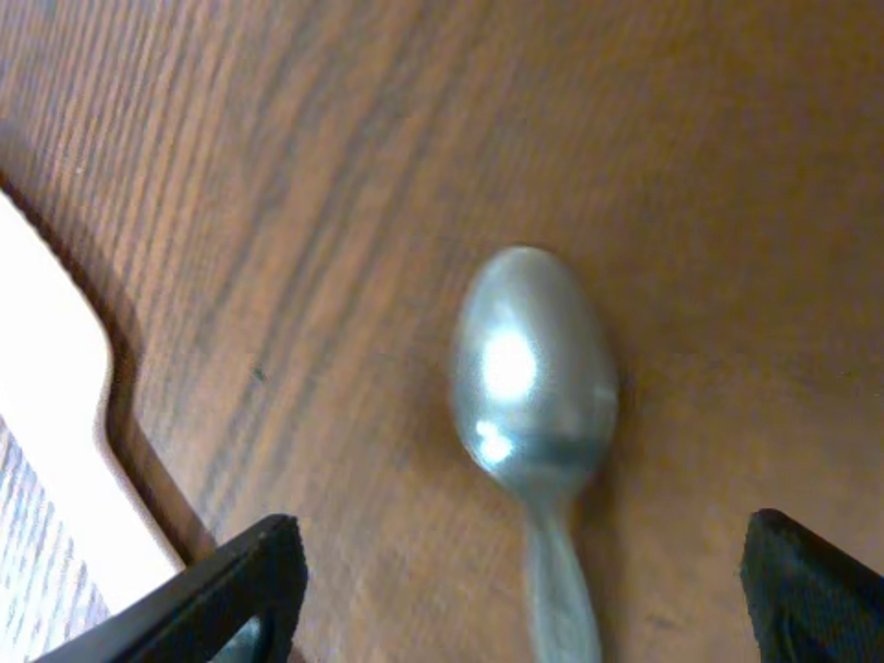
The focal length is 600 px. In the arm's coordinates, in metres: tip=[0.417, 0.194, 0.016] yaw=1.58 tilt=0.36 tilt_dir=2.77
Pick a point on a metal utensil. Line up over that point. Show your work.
Metal utensil: pixel (533, 360)
Spot straight below the gripper: (508, 490)
Offset right in the image ~ 0.005 m
Offset up in the image ~ 0.026 m
Image right, in the arm's axes = (cos(yaw), sin(yaw)) = (cos(1.58), sin(1.58)) = (-0.009, 1.000)
Image up, in the arm's axes = (-sin(yaw), cos(yaw)) = (-1.000, -0.009)
Move = offset right * image right + offset up * image up = 0.005 * (-0.009, 1.000) + 0.026 * (-1.000, -0.009) = (-0.026, 0.005) m
Goal = tip + move = (0.417, 0.194) + (-0.026, 0.005) = (0.391, 0.199) m
Distance to move = sqrt((-0.026)**2 + 0.005**2) = 0.026 m
Lined up to begin with (within 0.02 m)? 0.026 >= 0.02, so no
